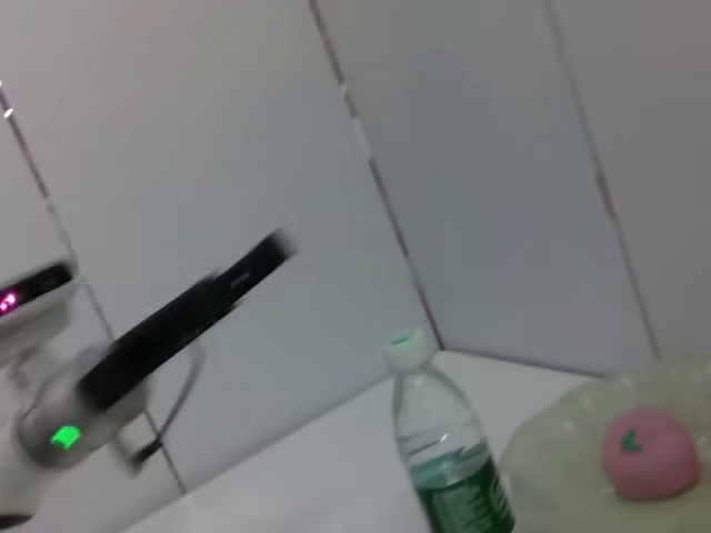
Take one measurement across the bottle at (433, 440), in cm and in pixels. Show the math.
True size ≈ 6.0 cm
Opposite edges: (400, 453), (480, 424)
Size in the image = √((480 − 400)² + (453 − 424)²) = 85 px
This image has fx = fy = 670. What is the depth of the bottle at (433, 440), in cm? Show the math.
Distance = focal length × true size / size in the image = 670 × 6.0 / 85 = 47.3 cm
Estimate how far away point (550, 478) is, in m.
0.51
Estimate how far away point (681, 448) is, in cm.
46.4
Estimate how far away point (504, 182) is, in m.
0.71
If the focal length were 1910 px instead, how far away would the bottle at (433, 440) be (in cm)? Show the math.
Distance = focal length × true size / size in the image = 1910 × 6.0 / 85 = 134.8 cm
